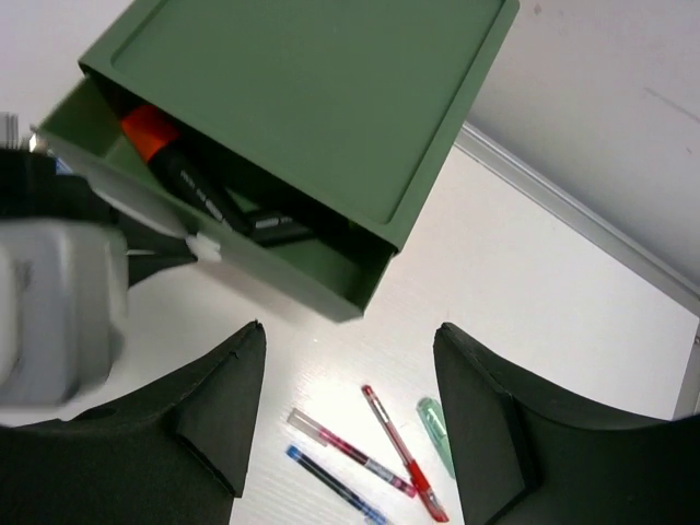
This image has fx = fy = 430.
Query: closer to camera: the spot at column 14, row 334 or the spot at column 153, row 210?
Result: spot at column 14, row 334
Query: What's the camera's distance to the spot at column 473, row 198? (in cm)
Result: 50.5
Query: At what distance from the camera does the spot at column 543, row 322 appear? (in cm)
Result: 49.2
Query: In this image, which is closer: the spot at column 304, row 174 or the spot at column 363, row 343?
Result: spot at column 304, row 174
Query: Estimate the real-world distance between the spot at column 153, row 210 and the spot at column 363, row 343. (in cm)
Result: 25.3
